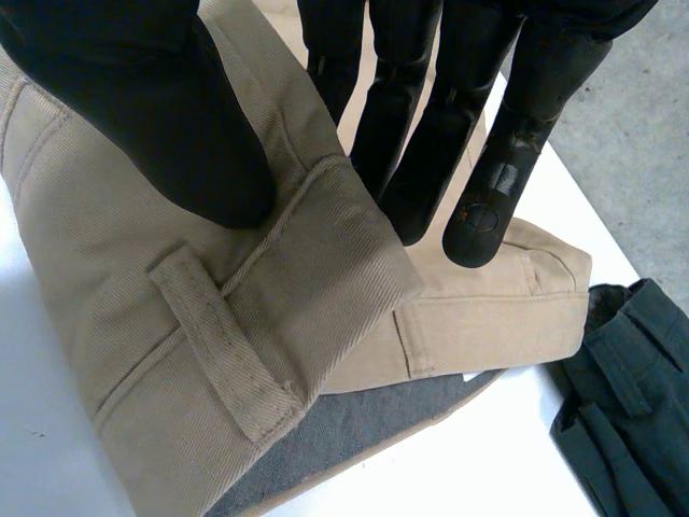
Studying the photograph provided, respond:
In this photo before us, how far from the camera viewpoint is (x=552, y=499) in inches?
9.78

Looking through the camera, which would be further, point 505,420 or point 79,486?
point 505,420

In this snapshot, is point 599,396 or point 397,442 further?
point 599,396

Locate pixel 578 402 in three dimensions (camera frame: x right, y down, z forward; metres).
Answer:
(0.166, 0.103, 0.294)

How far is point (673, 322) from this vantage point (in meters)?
0.327

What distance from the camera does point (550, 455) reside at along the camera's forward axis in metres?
0.266

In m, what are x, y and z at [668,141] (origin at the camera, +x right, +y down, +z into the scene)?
(0.427, -0.148, 0.548)

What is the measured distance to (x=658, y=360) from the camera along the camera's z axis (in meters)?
0.280

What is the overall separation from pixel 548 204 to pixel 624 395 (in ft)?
0.907

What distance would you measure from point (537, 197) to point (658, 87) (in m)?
0.250

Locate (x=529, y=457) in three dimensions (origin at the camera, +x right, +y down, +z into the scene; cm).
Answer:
(11.3, 12.1, 25.2)

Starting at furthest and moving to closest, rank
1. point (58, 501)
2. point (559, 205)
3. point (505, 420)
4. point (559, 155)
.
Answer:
point (559, 155)
point (559, 205)
point (505, 420)
point (58, 501)

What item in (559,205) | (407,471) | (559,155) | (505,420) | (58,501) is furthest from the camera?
(559,155)

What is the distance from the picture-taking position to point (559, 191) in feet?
1.793

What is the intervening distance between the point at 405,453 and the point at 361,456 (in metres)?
0.026

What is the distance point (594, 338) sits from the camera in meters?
0.276

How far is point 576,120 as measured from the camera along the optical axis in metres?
0.605

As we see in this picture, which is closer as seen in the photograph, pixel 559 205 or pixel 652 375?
pixel 652 375

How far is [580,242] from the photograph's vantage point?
0.498 meters

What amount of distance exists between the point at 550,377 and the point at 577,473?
6.4cm

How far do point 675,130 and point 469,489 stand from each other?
565mm

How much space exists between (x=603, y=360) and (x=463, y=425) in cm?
11.3

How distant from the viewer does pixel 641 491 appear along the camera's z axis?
24.9 cm
